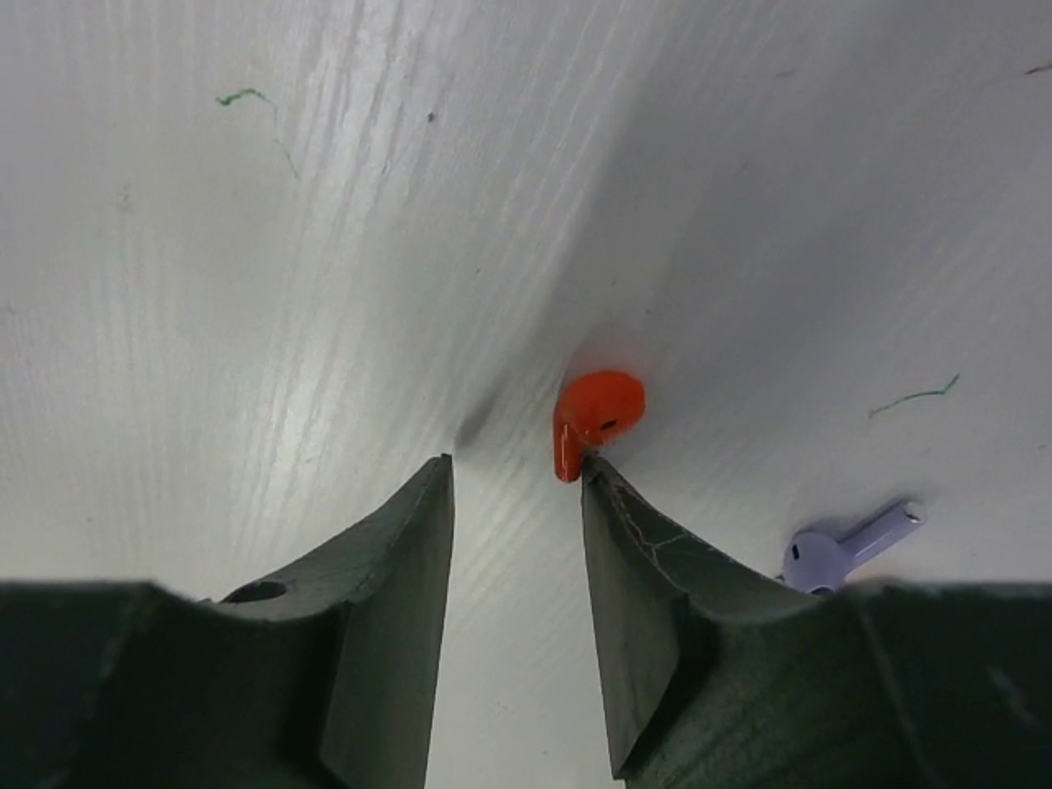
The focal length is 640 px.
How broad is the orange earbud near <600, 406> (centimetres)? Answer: Approximately 1.4 cm
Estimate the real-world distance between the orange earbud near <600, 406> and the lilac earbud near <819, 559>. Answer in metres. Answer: Approximately 0.064 m
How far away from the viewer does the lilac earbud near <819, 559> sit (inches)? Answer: Approximately 5.8 in
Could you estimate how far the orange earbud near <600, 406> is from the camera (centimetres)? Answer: Approximately 13.3 cm
